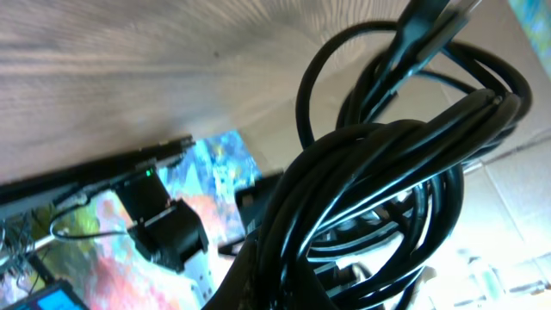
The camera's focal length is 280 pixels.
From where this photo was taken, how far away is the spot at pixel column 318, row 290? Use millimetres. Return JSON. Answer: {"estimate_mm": 62}
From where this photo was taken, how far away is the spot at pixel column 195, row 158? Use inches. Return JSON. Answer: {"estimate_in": 41.6}
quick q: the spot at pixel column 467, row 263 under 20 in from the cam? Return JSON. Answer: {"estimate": false}
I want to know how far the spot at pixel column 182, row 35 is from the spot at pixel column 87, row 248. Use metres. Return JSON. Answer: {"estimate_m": 1.529}
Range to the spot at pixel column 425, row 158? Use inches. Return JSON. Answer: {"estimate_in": 3.5}
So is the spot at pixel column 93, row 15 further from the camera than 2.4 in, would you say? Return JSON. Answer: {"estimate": true}
